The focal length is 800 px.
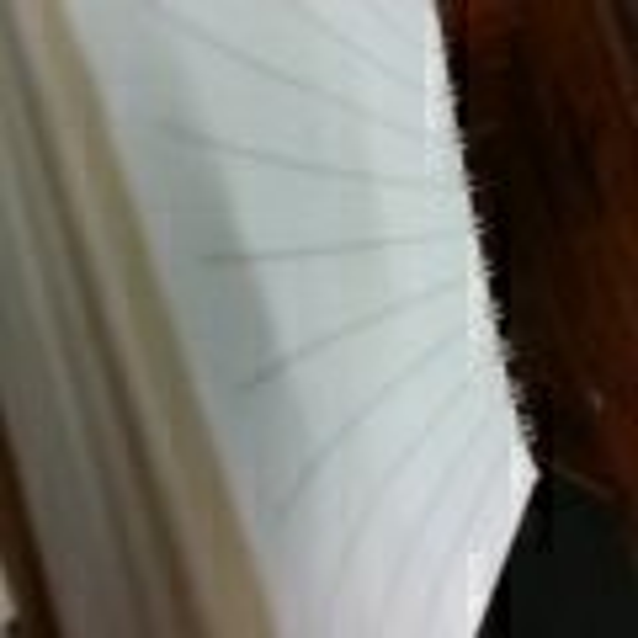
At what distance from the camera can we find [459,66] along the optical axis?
29.8 centimetres

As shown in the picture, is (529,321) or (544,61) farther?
(529,321)

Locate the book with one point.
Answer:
(332,305)

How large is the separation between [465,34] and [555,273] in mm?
93

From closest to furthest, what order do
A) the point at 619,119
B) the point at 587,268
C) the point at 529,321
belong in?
the point at 619,119, the point at 587,268, the point at 529,321

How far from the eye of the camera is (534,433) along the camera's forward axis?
366 millimetres

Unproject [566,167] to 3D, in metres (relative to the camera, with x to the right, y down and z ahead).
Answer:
(0.073, -0.058, 0.267)

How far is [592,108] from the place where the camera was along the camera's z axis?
0.233 m

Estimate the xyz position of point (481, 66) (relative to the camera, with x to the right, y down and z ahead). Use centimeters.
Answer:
(5.0, -10.3, 29.9)

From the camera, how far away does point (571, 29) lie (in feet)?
0.760

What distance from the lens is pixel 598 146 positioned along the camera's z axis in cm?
23.6

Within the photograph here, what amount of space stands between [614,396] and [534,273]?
2.58 inches

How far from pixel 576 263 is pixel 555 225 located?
0.018 m

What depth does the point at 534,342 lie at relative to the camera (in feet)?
1.165

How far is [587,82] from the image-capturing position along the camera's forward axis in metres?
0.230

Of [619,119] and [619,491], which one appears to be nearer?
[619,119]

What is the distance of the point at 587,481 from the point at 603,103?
17.0cm

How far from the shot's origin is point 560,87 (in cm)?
25.3
